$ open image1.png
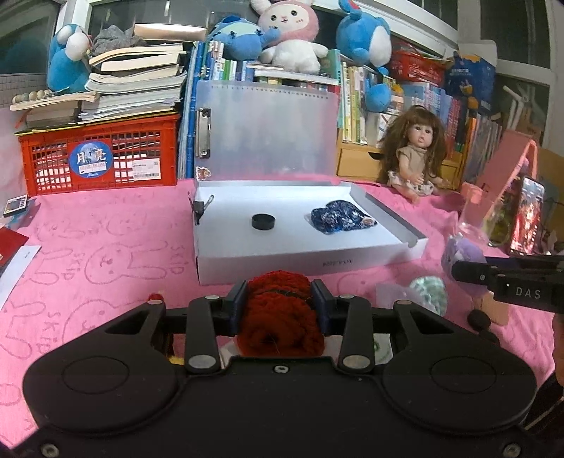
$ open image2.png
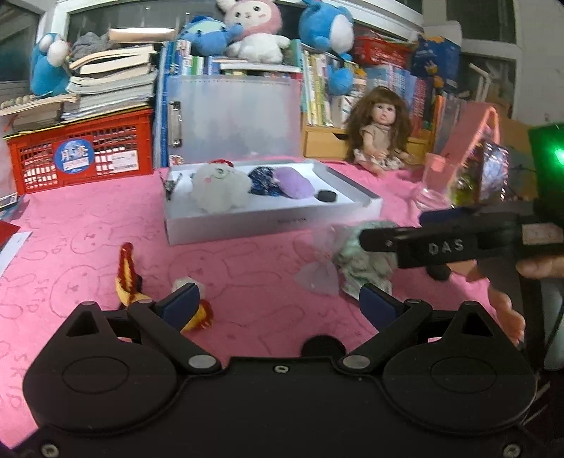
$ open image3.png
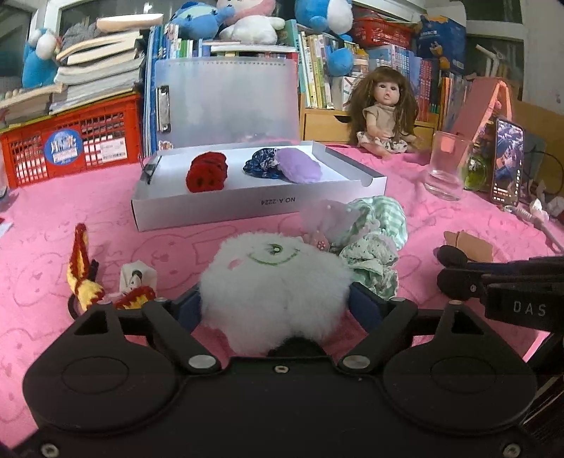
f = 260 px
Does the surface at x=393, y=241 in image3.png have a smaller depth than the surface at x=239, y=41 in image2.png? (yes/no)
Yes
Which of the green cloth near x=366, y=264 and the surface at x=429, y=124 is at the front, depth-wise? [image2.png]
The green cloth near x=366, y=264
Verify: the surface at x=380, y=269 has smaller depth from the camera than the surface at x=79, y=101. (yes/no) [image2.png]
Yes
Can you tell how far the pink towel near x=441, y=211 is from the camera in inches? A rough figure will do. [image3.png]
12 in
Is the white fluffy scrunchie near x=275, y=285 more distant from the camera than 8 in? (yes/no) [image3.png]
No
